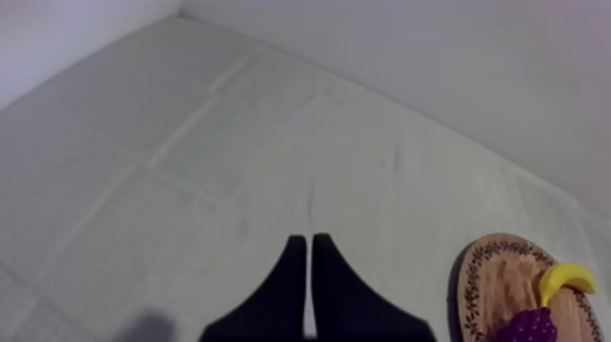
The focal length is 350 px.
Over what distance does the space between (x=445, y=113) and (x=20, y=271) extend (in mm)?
715

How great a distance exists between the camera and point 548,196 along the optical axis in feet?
1.953

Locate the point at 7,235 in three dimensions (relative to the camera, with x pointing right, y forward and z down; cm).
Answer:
(-30.0, 25.5, 6.2)

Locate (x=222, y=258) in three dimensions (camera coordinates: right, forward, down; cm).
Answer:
(-7.8, 31.8, 8.0)

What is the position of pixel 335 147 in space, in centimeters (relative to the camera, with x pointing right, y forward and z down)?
(4.3, 49.1, -3.6)

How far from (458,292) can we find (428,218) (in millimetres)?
116

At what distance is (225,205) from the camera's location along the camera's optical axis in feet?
1.202

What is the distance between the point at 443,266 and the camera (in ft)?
1.237

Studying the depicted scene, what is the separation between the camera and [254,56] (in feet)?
2.065

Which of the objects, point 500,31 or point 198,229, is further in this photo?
point 500,31

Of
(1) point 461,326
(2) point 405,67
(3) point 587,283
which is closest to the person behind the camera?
(1) point 461,326

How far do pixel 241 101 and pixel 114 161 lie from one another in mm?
216

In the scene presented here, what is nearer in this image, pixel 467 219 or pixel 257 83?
pixel 467 219

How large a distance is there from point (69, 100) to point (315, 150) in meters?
0.367

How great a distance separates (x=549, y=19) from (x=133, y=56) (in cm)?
75.8

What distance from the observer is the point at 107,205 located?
1.065 ft

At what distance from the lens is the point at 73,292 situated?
0.803ft

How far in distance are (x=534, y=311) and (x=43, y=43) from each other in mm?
739

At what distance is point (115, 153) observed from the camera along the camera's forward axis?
0.377 metres

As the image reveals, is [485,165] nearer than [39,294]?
No

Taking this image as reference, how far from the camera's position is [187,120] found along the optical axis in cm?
45.2

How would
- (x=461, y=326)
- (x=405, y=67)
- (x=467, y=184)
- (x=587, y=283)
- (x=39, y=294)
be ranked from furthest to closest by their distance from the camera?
(x=405, y=67)
(x=467, y=184)
(x=587, y=283)
(x=461, y=326)
(x=39, y=294)

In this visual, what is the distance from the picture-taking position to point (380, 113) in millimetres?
604
